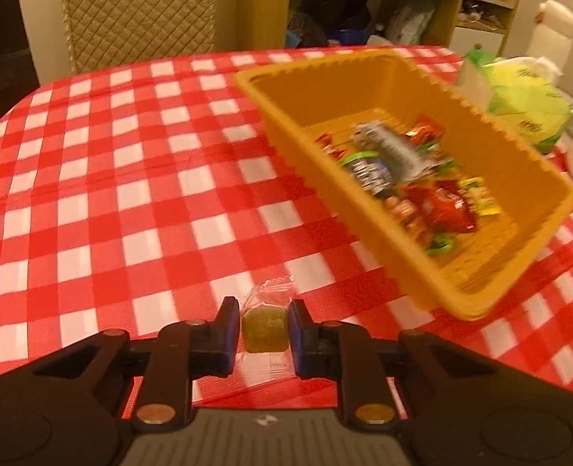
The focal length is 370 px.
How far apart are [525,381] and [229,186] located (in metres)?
0.277

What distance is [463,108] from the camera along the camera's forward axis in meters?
0.340

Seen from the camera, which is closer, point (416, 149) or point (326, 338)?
point (326, 338)

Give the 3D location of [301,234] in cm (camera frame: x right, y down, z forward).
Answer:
(1.2, 0.1, 28.8)

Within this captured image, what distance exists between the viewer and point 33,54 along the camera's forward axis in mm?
956

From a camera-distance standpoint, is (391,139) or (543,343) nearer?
(543,343)

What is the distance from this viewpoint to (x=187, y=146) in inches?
13.35

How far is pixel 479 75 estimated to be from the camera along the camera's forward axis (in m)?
0.380

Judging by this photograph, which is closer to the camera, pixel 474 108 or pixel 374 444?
pixel 374 444

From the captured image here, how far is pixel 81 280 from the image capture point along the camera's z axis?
23.9 centimetres

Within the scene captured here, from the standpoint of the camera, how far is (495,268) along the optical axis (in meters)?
0.230

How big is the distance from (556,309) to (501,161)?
0.152m

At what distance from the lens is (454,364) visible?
3.32 inches

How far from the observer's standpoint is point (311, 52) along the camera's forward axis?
0.506 meters

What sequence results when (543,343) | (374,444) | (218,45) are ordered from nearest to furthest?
1. (374,444)
2. (543,343)
3. (218,45)

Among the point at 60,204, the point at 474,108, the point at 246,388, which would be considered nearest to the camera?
the point at 246,388

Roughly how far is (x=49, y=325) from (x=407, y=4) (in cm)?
136.3

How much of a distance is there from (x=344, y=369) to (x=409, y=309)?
191 millimetres

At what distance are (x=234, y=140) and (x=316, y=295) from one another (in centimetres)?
18.0

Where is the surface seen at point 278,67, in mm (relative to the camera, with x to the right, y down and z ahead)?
(-6, -155, 327)

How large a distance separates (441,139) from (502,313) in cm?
19.9

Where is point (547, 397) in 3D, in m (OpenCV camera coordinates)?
(0.054, 0.035, 0.058)

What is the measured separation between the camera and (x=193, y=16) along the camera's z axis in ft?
2.950
